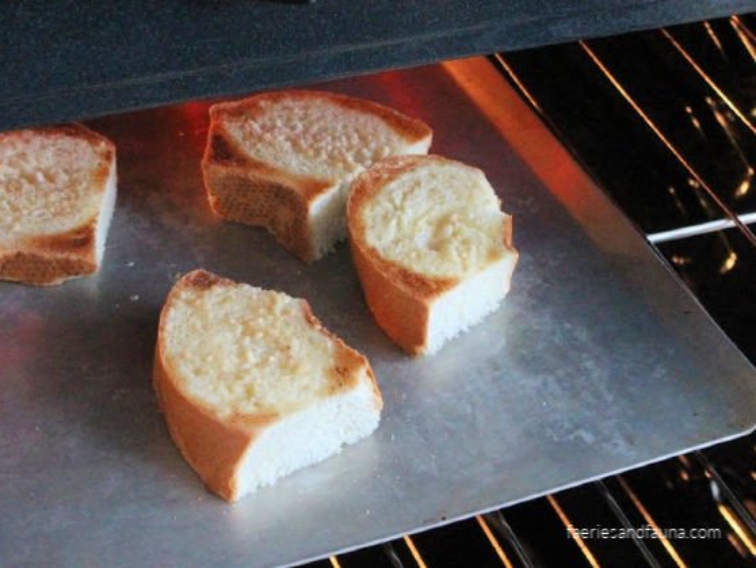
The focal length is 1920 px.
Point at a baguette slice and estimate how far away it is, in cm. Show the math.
Position in the image: (256, 384)
Edges: (161, 316), (346, 443)
Size in pixels = √((346 − 161)² + (443 − 316)²) = 224 px
Real size ≈ 6.8 cm
Distance from the camera = focal length × real size / size in pixels = 1920 × 6.8 / 224 = 58.3 cm
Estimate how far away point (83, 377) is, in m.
0.606
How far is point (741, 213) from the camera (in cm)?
67.4
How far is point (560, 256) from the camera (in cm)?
65.6
